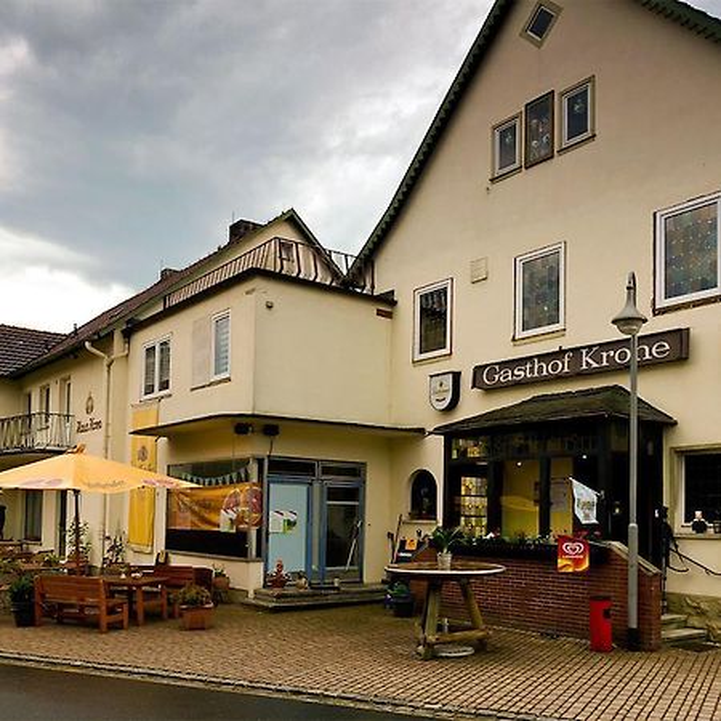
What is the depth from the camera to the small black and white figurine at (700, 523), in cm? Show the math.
Edge pixels: (699, 510), (699, 534)
True span parallel to the image plane ~ 33.2 cm
Apparent span = 534 - 510 = 24 px
Focal length ~ 980 px
Distance = focal length * true span / apparent span = 980 * 33.2 / 24 = 1355.7 cm
